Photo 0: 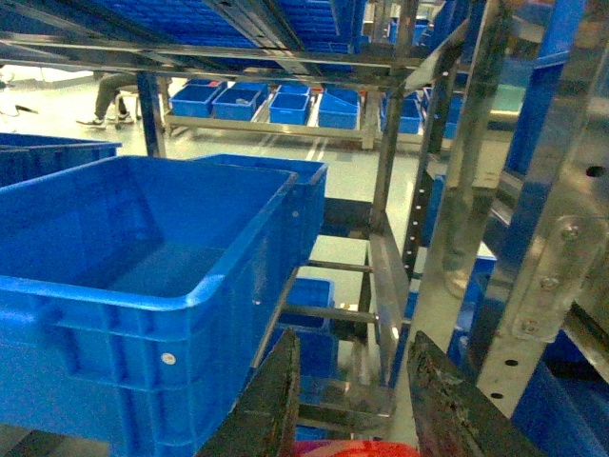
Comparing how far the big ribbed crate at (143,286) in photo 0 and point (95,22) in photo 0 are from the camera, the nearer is point (95,22) in photo 0.
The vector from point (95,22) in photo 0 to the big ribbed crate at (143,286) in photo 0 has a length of 35.9 cm.
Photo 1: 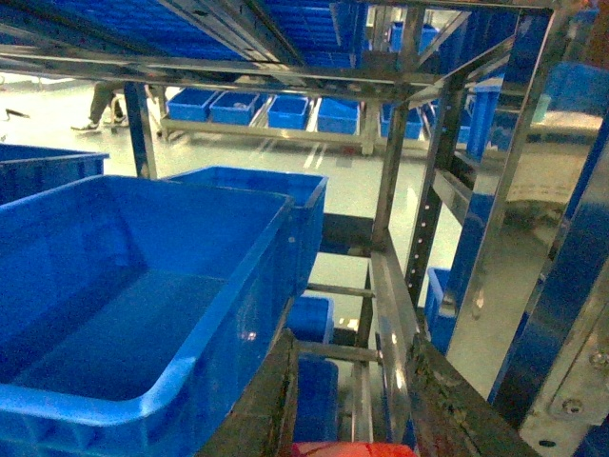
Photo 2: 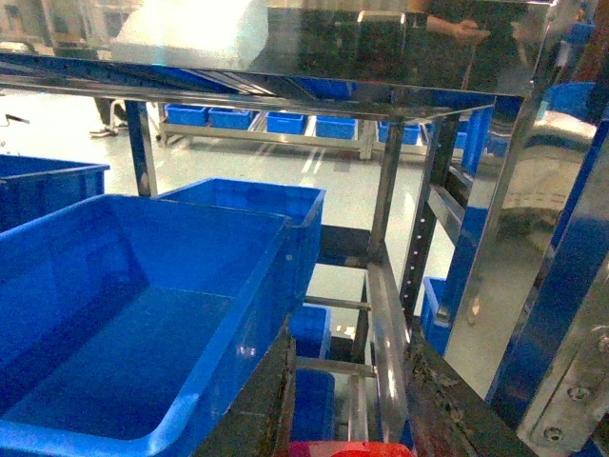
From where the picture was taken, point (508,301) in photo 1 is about 22.0 cm away.
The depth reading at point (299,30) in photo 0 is 53.3 cm.
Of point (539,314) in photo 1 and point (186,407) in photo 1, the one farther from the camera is point (539,314) in photo 1.
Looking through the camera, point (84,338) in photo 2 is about 53.4 cm away.
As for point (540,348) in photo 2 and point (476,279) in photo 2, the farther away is point (540,348) in photo 2.
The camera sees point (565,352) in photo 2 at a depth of 27.2 cm.
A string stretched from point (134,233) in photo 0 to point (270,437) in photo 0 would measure 71.6 cm.
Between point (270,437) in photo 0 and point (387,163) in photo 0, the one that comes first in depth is point (270,437) in photo 0.
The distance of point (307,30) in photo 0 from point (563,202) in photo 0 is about 41.2 cm.
